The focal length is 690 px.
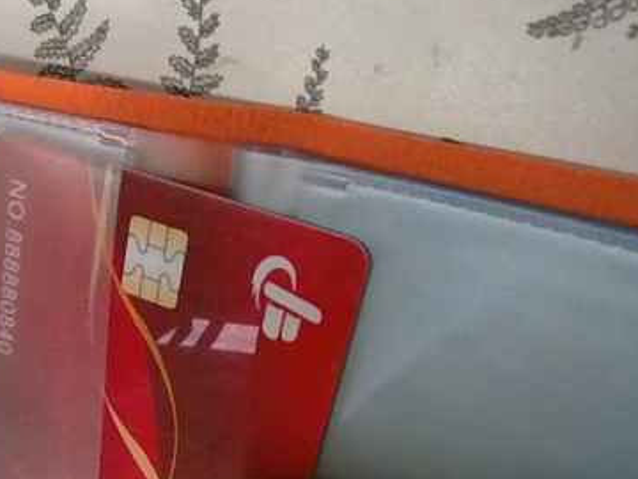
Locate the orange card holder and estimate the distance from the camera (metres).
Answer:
(463, 167), 0.077 metres

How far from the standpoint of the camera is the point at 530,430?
0.08 m

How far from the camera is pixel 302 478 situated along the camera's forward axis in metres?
0.09

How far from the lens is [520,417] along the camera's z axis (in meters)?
0.08

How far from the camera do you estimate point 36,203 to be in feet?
0.30

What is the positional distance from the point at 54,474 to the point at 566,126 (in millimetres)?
86

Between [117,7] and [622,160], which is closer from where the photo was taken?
[622,160]

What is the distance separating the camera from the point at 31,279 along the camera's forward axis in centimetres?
9.6

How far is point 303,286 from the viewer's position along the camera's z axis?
0.08 metres

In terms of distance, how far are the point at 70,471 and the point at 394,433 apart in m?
0.05

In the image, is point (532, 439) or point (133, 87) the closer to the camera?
point (532, 439)

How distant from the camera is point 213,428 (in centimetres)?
9.1

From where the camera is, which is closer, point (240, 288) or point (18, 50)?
point (240, 288)

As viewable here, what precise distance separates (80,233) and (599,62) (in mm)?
65

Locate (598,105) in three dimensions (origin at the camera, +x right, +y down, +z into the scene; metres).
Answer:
(0.028, -0.013, 0.074)

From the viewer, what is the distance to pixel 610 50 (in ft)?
0.24

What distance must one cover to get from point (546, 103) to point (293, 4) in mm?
33

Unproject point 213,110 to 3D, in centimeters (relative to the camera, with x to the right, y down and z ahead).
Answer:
(-1.3, -1.6, 8.6)
